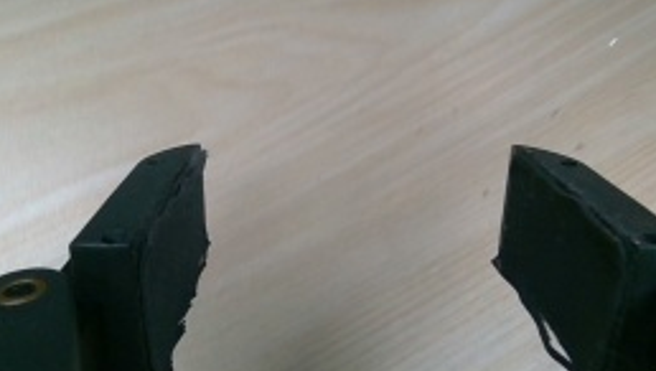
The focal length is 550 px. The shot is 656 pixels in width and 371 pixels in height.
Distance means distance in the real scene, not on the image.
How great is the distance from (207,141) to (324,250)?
4.8 centimetres

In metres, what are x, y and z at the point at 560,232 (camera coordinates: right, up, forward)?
(0.036, -0.007, 0.088)

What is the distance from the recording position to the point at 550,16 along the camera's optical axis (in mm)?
205

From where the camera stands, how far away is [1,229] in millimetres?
146

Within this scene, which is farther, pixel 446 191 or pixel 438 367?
pixel 446 191

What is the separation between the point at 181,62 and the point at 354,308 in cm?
9.5

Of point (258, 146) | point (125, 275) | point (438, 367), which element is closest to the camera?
point (125, 275)

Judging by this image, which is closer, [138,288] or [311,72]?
[138,288]

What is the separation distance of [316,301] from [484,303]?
0.150 ft

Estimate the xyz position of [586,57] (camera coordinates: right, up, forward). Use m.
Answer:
(0.093, 0.046, 0.199)

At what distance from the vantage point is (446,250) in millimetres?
158

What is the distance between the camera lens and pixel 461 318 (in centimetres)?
15.0

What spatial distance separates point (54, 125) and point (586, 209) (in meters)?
0.145

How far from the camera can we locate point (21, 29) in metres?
0.175

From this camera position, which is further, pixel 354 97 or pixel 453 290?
pixel 354 97

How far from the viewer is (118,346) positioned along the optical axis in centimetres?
7.2

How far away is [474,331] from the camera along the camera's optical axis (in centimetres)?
14.9

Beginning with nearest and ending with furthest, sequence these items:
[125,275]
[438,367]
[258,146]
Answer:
1. [125,275]
2. [438,367]
3. [258,146]

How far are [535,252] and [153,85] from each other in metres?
0.126

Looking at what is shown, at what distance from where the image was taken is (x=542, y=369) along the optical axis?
147mm

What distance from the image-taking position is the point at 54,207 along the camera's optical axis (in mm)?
151

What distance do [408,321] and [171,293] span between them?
0.083 m

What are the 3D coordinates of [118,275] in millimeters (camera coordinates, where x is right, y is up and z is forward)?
(-27, -11, 70)
